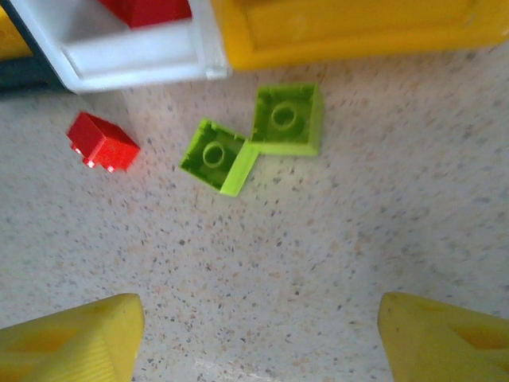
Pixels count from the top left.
Is the green lego at x=219, y=157 to the left or right of the gripper in the image? Answer: Left.
do the fingertips overshoot the yellow bin at x=266, y=32 when the gripper goes 2 inches forward? Write 1 for yes and 0 for no. Answer: 0
Determine whether the yellow bin at x=266, y=32 is down or up from the green lego at x=219, y=157 in the image. Answer: Up.
